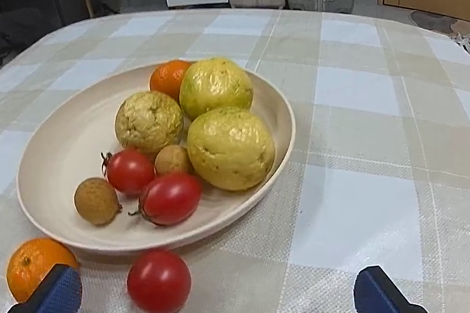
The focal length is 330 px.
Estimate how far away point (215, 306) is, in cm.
15.5
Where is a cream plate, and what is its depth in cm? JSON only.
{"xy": [62, 150], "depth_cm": 24.6}
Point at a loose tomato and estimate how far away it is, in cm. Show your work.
Location: (160, 281)
Edge pixels: (136, 259), (183, 306)
Apparent size = sqrt((183 - 136)**2 + (306 - 259)**2) = 66 px
Physical size ~ 3.0 cm
Distance from the camera = focal length * physical size / apparent size = 330 * 3.0 / 66 = 15.0 cm
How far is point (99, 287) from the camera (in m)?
0.167
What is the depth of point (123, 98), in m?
0.286
